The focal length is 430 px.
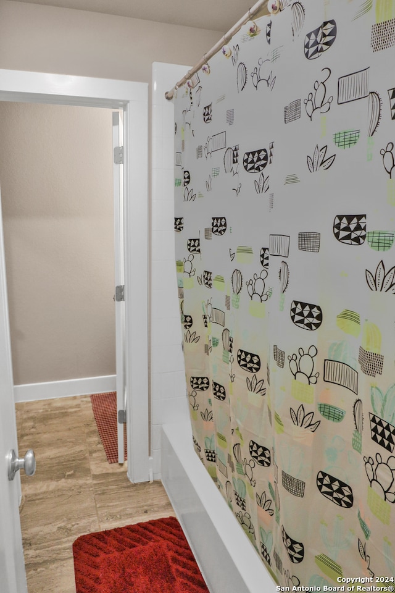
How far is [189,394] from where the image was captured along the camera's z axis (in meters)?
1.88

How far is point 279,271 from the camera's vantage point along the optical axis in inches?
42.2

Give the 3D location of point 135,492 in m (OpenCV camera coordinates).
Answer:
(-0.34, 1.06, 2.34)

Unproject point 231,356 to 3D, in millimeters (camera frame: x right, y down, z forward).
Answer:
(111, 197, 1434)

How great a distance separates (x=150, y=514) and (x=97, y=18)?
244 cm

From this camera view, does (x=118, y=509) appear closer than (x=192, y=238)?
No

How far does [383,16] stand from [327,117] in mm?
190

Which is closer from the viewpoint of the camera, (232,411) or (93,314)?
(232,411)

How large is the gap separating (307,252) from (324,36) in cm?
44

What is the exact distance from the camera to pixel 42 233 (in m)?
3.35

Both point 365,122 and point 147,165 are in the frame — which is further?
point 147,165

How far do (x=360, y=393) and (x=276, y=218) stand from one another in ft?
1.53

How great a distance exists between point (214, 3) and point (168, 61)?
0.34m

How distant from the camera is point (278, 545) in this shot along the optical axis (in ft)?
3.99

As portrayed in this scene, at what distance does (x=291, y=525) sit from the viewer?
107 centimetres

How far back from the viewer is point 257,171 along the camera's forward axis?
4.00ft

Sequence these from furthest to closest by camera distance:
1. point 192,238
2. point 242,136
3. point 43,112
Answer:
point 43,112
point 192,238
point 242,136

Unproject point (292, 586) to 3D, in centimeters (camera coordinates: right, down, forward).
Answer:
(25, 77, 115)

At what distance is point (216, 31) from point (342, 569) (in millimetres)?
2450

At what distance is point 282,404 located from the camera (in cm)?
106

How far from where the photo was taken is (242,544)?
1467mm

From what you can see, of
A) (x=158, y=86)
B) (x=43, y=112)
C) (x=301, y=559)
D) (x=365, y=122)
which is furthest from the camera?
(x=43, y=112)

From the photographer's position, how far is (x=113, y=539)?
1973 mm
